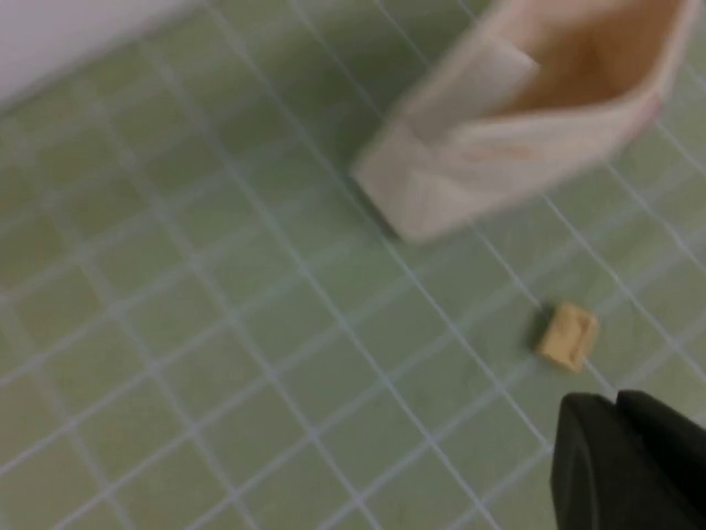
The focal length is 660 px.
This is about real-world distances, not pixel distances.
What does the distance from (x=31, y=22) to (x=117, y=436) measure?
9.87 inches

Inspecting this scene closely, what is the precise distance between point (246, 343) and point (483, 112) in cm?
18.4

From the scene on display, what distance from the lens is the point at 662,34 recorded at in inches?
14.08

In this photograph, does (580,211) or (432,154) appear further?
(580,211)

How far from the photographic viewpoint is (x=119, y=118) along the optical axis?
1.444ft

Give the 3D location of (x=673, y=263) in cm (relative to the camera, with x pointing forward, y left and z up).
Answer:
(41.9, -20.2, 0.7)

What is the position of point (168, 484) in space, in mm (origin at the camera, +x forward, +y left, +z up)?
(358, 96, -112)

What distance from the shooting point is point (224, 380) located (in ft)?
1.245

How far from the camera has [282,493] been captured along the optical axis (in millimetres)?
359

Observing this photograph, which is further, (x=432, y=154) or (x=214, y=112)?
(x=214, y=112)

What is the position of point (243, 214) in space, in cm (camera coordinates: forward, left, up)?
(41.8, 6.6, 3.7)

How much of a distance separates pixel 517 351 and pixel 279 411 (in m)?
0.143

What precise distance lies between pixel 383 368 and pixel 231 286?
103mm

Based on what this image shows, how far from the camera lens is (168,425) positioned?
369 mm

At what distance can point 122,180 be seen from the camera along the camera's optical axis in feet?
1.389

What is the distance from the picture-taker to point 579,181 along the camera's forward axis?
1.429ft

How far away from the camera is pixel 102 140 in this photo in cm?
43.3

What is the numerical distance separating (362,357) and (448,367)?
0.051m

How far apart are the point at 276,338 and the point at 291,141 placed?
135mm

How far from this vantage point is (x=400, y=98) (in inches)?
17.85

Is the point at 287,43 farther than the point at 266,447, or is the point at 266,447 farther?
the point at 287,43
